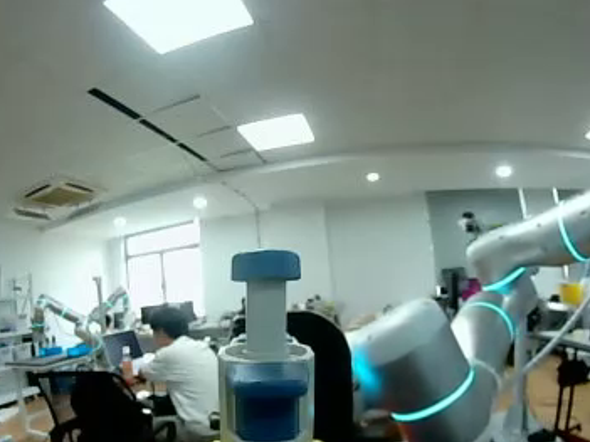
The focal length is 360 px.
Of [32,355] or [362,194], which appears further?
[362,194]

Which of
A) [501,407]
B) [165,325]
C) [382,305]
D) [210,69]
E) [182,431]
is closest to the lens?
[182,431]

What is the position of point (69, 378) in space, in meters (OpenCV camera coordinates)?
(-0.861, 0.558, 1.061)

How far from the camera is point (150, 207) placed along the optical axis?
4.690 meters

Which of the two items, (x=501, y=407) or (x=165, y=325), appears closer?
(x=165, y=325)

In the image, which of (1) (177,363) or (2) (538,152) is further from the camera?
(2) (538,152)

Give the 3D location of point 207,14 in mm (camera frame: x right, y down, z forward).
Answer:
(-410, -1118, 1612)

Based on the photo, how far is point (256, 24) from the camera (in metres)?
1.833

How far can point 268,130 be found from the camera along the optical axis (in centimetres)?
317.4

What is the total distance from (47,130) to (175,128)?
3.580ft

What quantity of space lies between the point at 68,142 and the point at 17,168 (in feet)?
2.378

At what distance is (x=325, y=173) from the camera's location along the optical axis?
432.5 centimetres

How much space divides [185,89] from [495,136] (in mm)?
3074

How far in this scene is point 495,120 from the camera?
302.8 centimetres

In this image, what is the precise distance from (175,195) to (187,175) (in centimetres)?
43.5

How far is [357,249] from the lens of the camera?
5.277 meters

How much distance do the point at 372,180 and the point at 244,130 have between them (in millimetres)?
2179

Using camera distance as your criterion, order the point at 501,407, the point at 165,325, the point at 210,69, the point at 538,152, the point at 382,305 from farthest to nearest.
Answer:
the point at 382,305, the point at 538,152, the point at 501,407, the point at 210,69, the point at 165,325

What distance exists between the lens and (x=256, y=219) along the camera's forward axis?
5597 millimetres

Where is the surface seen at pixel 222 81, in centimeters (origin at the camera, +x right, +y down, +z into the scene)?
(-47.6, -101.2, 236.7)

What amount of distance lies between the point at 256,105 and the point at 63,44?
5.157ft

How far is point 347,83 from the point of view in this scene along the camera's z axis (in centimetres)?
257.2

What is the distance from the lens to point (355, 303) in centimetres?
508.0
